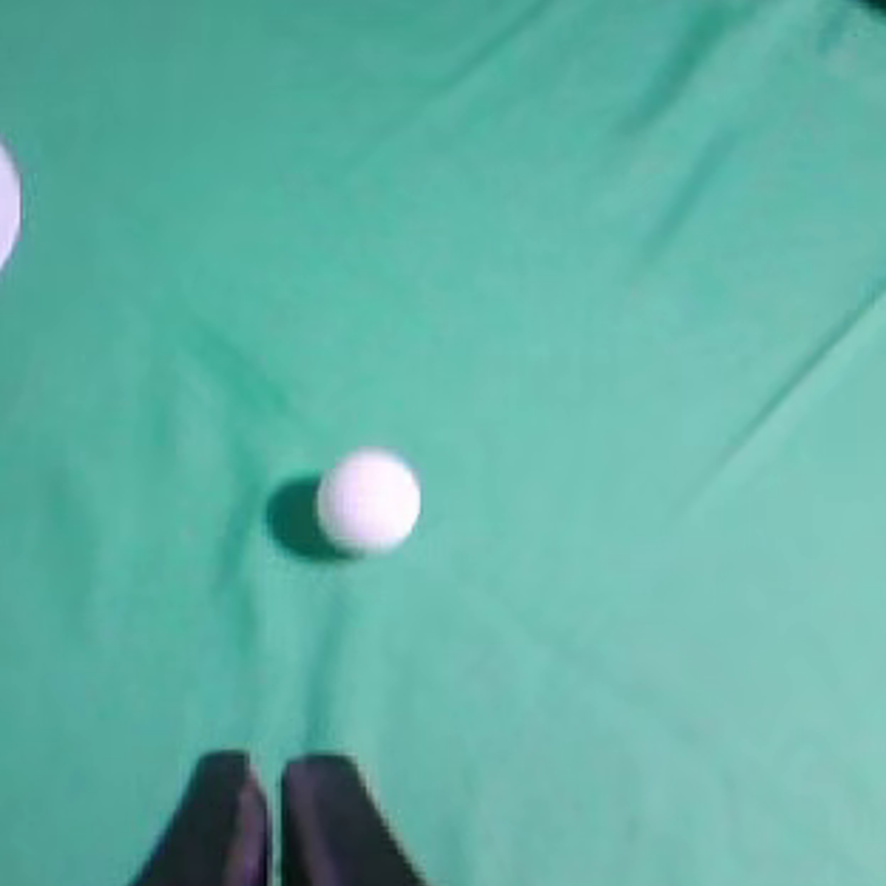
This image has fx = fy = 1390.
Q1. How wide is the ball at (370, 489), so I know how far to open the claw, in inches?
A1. 1.6 inches

